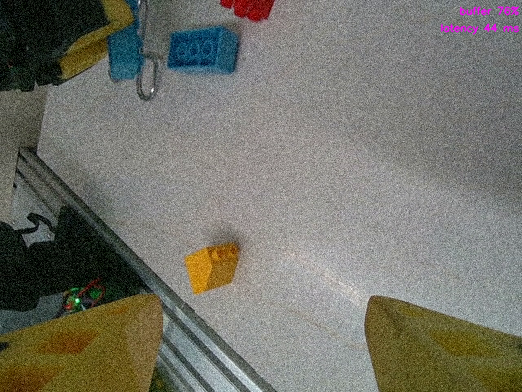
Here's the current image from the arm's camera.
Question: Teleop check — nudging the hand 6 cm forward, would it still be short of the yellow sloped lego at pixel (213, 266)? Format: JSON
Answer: {"result": true}

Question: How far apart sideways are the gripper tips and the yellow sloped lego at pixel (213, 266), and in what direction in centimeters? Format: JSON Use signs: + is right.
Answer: {"right_cm": -3.8}

